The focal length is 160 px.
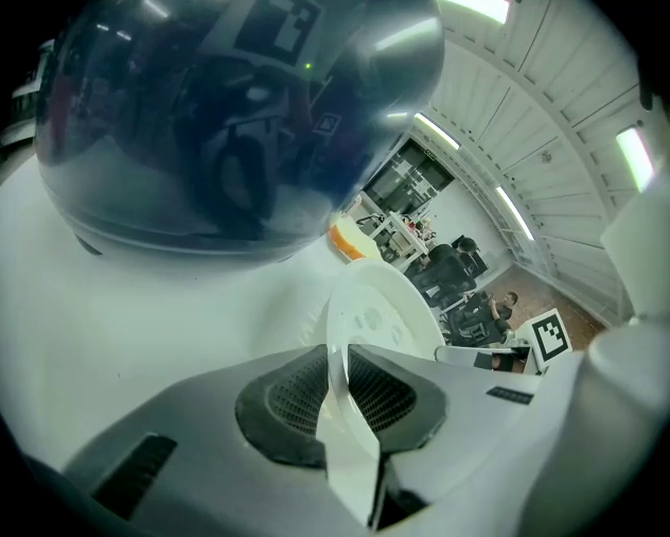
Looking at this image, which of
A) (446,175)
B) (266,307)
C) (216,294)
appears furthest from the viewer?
(446,175)

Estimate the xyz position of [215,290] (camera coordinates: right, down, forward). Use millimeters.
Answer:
(-103, 19, 119)

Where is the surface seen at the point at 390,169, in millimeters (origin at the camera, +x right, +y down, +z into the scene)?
(1626, -2913, 4095)

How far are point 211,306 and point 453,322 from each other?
3.086 m

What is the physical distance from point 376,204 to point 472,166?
2.728 meters

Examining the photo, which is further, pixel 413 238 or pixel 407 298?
pixel 413 238

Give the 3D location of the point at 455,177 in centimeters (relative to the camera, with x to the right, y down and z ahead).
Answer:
(324.1, -244.8, 334.7)

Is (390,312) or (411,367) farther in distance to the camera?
(390,312)

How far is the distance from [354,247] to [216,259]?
211mm

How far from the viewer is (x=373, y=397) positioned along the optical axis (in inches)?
3.02

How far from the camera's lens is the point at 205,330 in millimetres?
97

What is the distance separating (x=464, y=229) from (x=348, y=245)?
16.061 feet

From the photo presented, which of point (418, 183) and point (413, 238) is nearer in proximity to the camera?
point (413, 238)

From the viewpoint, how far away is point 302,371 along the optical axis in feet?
0.250

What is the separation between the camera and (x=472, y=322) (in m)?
1.996

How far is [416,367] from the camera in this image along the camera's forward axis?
0.226ft

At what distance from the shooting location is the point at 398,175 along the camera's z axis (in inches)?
159.69

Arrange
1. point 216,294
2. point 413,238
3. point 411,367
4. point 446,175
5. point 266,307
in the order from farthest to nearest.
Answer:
1. point 446,175
2. point 413,238
3. point 266,307
4. point 216,294
5. point 411,367

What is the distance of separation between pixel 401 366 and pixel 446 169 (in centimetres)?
518.3

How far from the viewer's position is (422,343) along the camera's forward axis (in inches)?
7.87

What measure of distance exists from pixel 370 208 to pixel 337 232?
188.48 inches

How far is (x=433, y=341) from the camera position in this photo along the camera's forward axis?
19.7 cm

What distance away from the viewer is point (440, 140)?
2.629m
